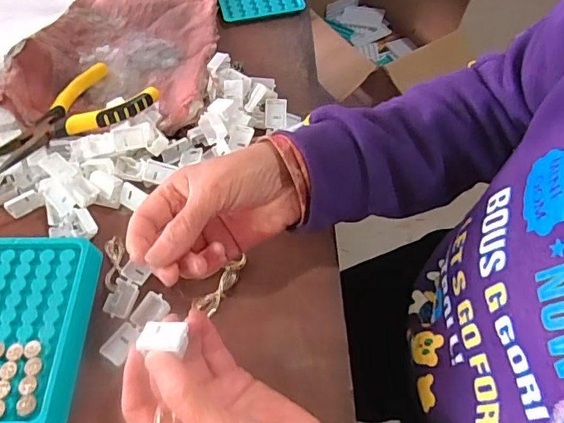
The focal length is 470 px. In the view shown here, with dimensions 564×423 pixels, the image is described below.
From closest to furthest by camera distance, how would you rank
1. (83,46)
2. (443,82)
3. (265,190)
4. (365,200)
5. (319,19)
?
(265,190), (365,200), (443,82), (83,46), (319,19)

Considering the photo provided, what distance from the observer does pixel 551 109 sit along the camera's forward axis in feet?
0.93

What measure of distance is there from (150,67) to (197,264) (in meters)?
0.28

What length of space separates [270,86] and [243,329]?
24.2 cm

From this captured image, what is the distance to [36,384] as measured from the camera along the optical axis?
299 millimetres

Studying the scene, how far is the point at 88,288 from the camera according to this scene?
0.35 m

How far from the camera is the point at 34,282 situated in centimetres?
33.9

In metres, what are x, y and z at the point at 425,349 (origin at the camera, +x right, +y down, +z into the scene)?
(0.103, 0.100, 0.367)

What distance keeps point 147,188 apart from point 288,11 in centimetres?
27.9

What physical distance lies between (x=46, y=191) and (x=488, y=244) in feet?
1.09

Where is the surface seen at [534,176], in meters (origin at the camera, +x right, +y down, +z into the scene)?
(0.139, -0.021, 0.276)

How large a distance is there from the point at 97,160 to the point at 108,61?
0.14 m

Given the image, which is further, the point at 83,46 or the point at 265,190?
the point at 83,46

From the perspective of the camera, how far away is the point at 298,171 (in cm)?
29.9

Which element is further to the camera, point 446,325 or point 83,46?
point 83,46

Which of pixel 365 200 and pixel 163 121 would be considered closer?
pixel 365 200

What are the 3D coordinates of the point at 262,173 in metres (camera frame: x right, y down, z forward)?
(-0.013, -0.025, 0.298)

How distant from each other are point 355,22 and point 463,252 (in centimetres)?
137.0

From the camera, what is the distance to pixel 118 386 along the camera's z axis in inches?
12.86

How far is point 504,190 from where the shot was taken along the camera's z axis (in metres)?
0.31

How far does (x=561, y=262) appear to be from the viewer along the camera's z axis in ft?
0.81

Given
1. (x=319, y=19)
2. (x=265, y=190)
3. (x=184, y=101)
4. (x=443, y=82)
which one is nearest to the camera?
(x=265, y=190)

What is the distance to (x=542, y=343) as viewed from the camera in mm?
244
